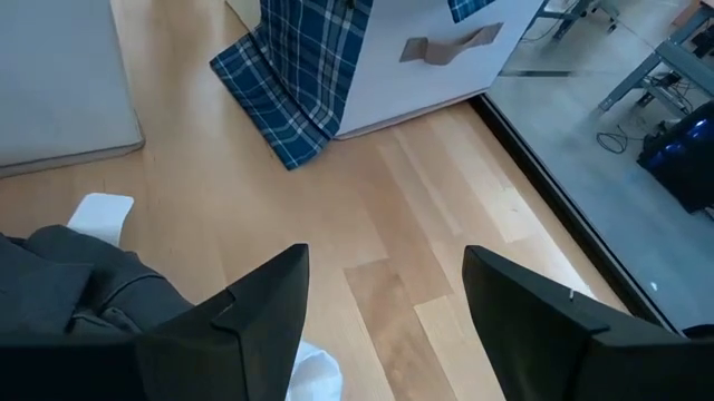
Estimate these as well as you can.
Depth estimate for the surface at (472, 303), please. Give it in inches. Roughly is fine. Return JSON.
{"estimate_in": 4}
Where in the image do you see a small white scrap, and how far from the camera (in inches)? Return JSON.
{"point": [100, 212], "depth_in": 11}
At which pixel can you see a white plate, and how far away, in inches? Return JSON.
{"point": null, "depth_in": null}
